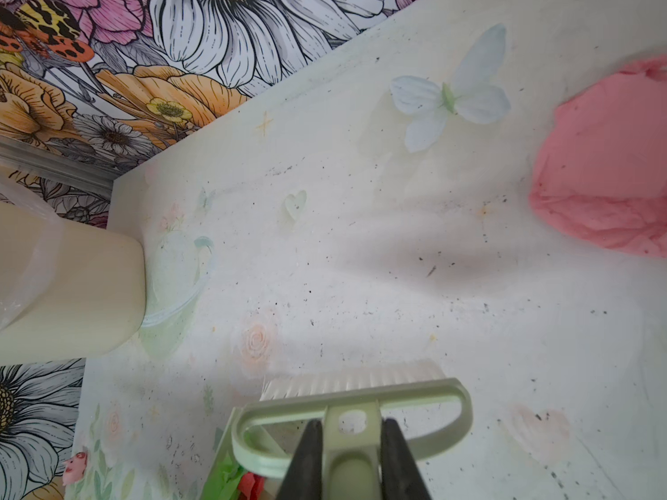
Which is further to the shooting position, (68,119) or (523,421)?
(68,119)

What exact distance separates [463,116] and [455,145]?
2.4cm

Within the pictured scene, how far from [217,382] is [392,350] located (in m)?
0.25

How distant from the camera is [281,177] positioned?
1.257 ft

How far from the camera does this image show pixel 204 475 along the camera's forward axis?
368 mm

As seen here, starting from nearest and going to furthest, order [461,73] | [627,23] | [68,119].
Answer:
[627,23] < [461,73] < [68,119]

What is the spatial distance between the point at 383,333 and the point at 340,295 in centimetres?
5.8

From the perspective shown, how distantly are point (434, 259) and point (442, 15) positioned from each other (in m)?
0.22

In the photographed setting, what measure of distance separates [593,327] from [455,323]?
85 millimetres

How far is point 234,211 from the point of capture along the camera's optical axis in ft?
1.41

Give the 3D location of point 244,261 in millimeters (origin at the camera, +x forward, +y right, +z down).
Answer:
(397, -114, 15)

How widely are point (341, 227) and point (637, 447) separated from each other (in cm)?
25.9

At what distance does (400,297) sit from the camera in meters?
0.26

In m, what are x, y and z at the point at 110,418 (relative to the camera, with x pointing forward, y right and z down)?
(0.544, -0.393, 0.280)

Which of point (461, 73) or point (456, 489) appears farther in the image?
point (461, 73)

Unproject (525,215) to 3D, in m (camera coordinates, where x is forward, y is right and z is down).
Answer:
(0.211, 0.141, -0.023)

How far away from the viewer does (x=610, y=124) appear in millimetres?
169

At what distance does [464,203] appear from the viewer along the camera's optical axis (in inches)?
9.43

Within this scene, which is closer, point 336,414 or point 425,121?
point 336,414

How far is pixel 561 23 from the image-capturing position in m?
0.22

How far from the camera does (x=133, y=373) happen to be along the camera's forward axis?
1.704ft

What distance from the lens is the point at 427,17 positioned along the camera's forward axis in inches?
11.65

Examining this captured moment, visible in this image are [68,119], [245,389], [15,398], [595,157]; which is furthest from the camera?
[15,398]
